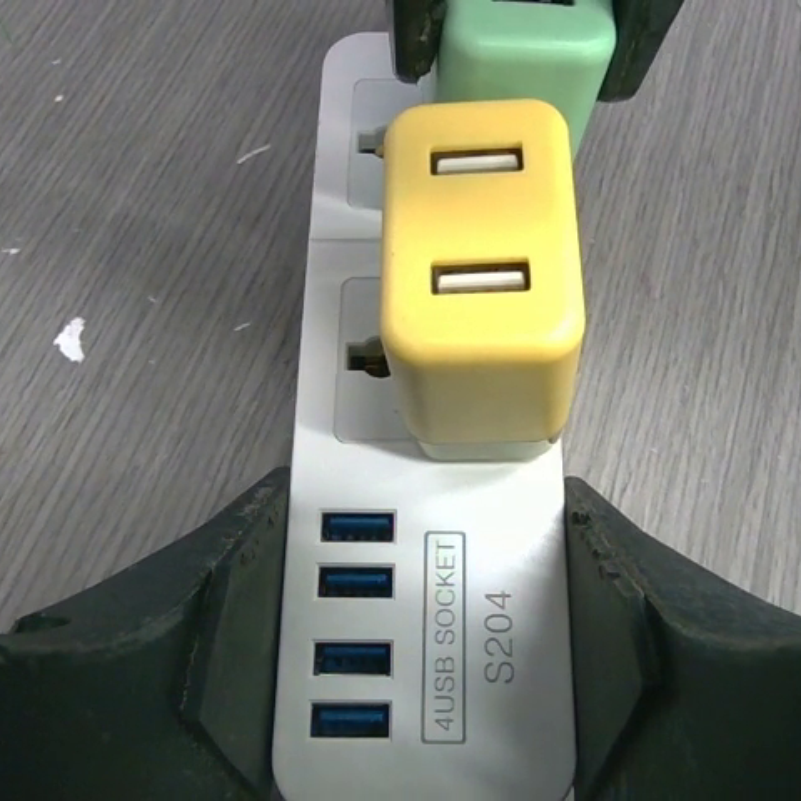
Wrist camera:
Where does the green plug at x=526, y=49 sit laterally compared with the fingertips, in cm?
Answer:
1.5 centimetres right
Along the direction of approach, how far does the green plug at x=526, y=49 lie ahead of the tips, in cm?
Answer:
2.1 centimetres
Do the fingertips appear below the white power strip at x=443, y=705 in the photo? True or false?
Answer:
false
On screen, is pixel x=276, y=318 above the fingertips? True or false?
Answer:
true
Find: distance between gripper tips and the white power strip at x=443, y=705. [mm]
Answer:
46 millimetres
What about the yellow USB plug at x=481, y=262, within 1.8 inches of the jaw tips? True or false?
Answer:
false
